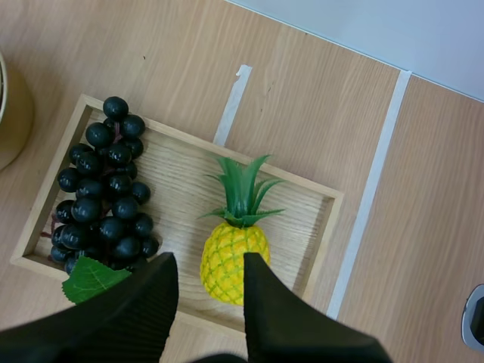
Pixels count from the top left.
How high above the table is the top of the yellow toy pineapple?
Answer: approx. 6.6cm
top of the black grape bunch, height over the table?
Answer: approx. 6.6cm
